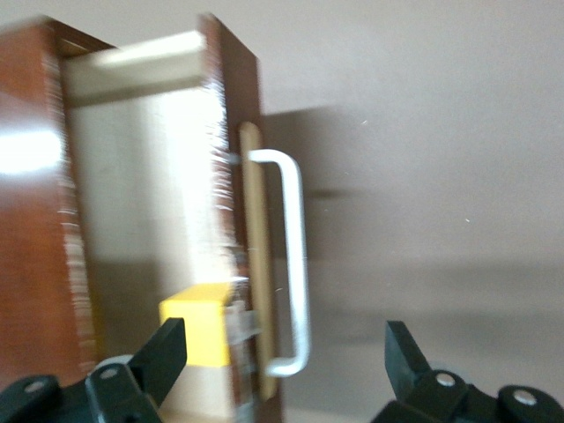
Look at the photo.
Distance, the block near x=201, y=324 to the spot at x=64, y=250 (centimetres)? Leave out the unit.
=> 10.8
Say how far the spot at x=537, y=18 is from the spot at x=179, y=99. (Unit: centimetres) Leave out the unit.
=> 32.0
Between the spot at x=11, y=307 and the spot at x=537, y=18, which is further from where the shot was taken?
=> spot at x=537, y=18
How much distance separates the camera from the block near x=201, y=324 (centimetres)? Leave out the unit.
=> 25.2
depth from camera for the spot at x=179, y=99
(Unit: centimetres) Leave out the unit.
=> 28.2
Which lies at the greater depth: the spot at x=97, y=363 or the spot at x=124, y=293?
=> spot at x=124, y=293
Please compute the straight-line distance between the spot at x=124, y=293 and the spot at x=97, y=363. (Unit: centimetres) Leave out the unit.
=> 6.5
